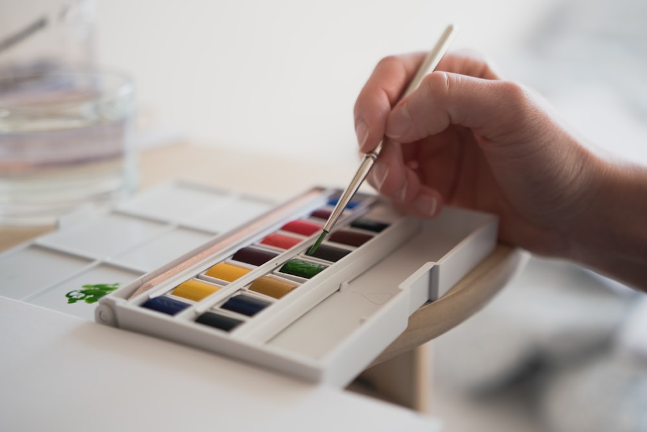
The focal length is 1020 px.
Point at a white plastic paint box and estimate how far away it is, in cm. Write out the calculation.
Position in the image: (302, 288)
Edges: (98, 320), (493, 246)
Size in the image = √((493 − 98)² + (320 − 246)²) = 402 px
True size ≈ 14.8 cm
Distance from the camera = focal length × true size / size in the image = 1020 × 14.8 / 402 = 37.6 cm
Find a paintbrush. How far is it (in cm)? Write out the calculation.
Position in the image: (376, 153)
Edges: (310, 254), (453, 26)
Size in the image = √((453 − 310)² + (254 − 26)²) = 269 px
True size ≈ 11.4 cm
Distance from the camera = focal length × true size / size in the image = 1020 × 11.4 / 269 = 43.2 cm
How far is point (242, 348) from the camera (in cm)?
33.6
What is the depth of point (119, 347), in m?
0.350
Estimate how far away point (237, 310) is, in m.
0.357
